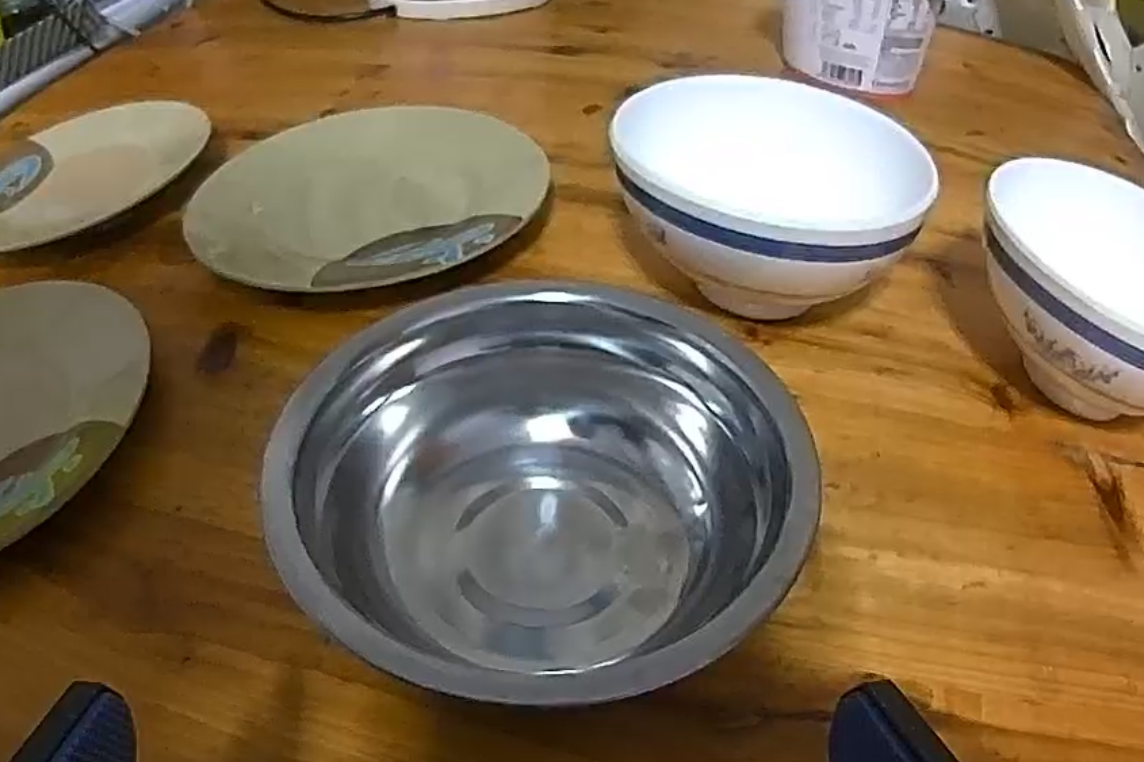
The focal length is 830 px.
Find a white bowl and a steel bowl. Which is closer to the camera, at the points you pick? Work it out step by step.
White bowl: pixel (783, 191), depth ≈ 28.3 cm
Steel bowl: pixel (527, 490), depth ≈ 22.9 cm
Compare the depths: 22.9 < 28.3
Closer: steel bowl
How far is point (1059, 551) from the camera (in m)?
0.203
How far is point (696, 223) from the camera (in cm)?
23.1
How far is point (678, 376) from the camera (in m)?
0.218
